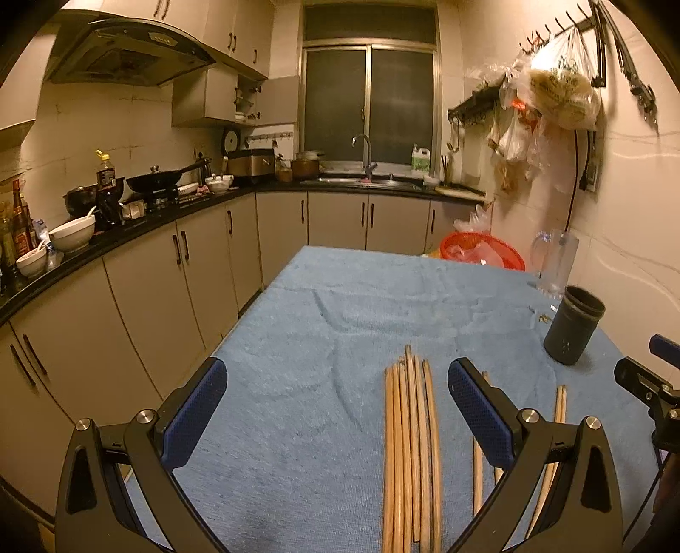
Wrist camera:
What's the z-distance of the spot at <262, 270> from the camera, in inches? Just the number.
70.6

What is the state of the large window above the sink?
It is shut.

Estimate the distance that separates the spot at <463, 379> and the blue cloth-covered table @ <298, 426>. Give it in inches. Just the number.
7.1

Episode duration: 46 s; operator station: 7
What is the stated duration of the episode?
46 s

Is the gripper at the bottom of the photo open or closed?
It is open.

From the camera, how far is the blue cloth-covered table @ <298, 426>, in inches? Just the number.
8.5

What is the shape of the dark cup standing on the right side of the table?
The dark cup is roughly cylindrical.

